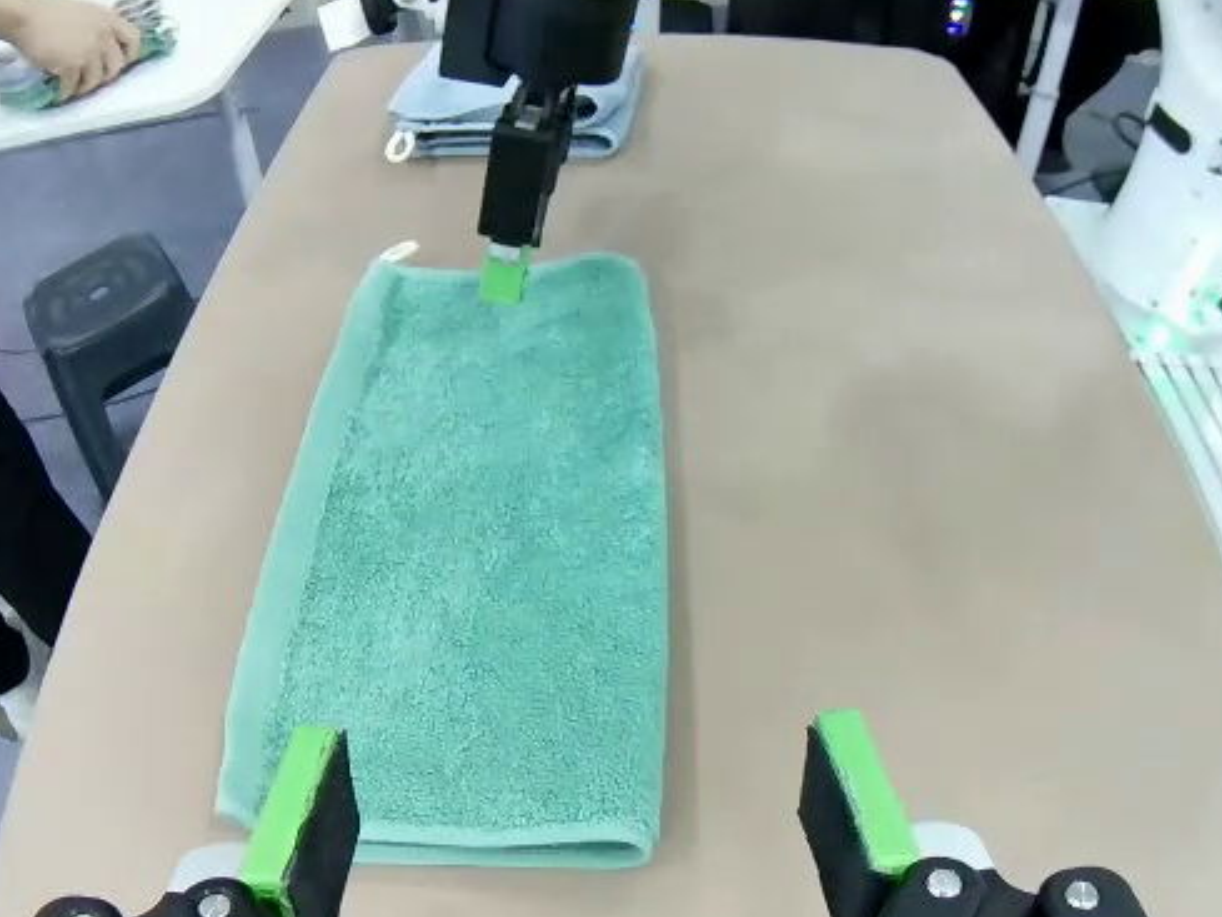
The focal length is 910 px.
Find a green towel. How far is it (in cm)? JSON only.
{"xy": [461, 605], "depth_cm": 39.6}
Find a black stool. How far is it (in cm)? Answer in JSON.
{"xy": [106, 318], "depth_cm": 128.6}
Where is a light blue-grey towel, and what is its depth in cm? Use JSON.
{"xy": [448, 113], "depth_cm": 64.1}
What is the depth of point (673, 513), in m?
0.430
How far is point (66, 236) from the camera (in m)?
2.221
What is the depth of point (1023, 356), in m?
0.495
